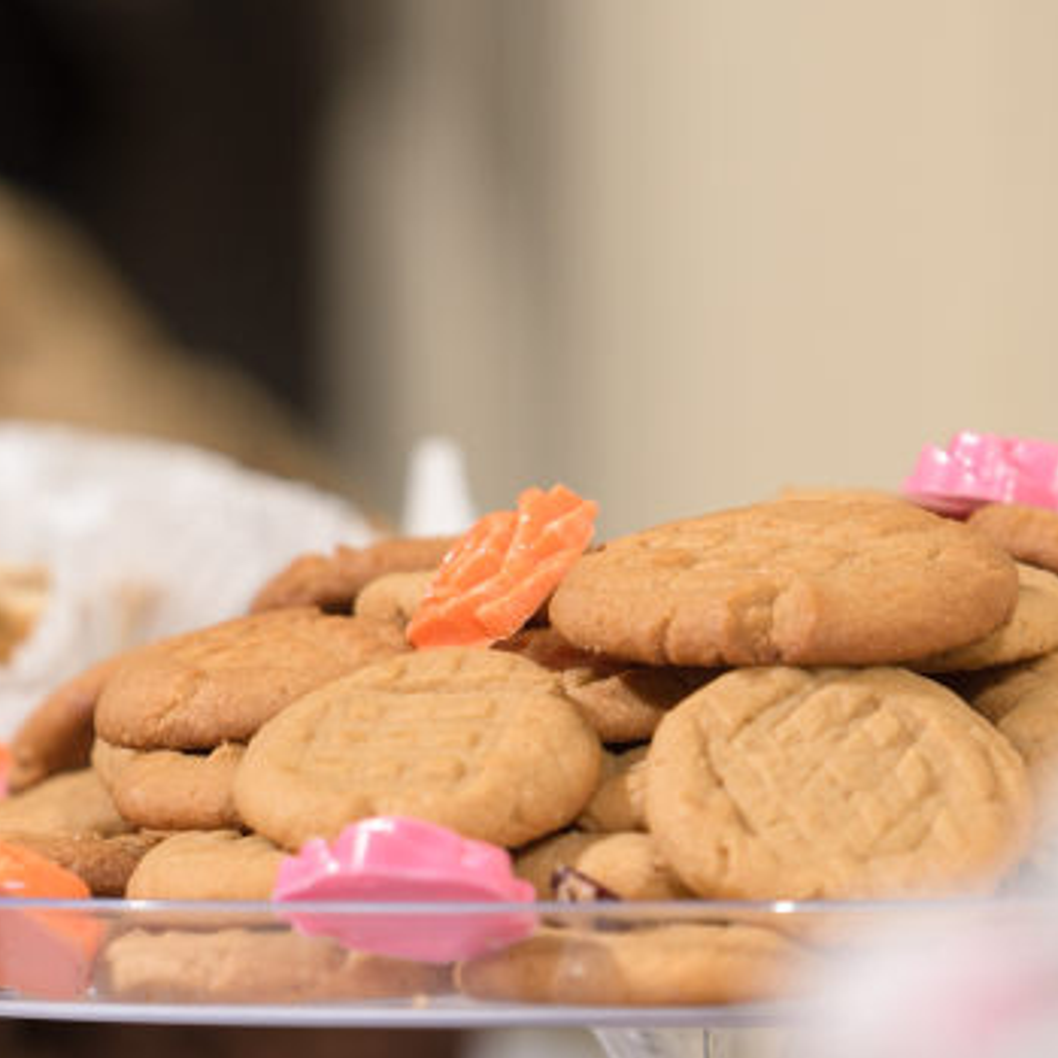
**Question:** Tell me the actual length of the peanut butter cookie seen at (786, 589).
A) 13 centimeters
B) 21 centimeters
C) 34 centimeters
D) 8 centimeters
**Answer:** D) 8 centimeters

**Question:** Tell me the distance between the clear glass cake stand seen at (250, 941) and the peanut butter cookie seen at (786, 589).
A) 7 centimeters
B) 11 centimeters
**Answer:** B) 11 centimeters

